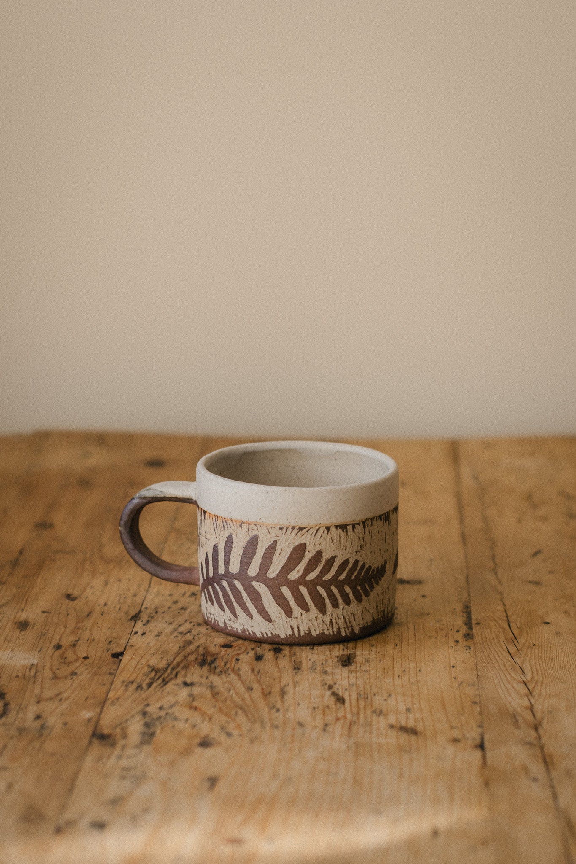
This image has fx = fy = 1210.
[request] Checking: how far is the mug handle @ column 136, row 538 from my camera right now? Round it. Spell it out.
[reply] fifty-six centimetres
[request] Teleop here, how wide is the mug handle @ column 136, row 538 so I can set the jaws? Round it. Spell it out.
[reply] four centimetres
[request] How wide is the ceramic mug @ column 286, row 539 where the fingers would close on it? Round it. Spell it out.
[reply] nine centimetres
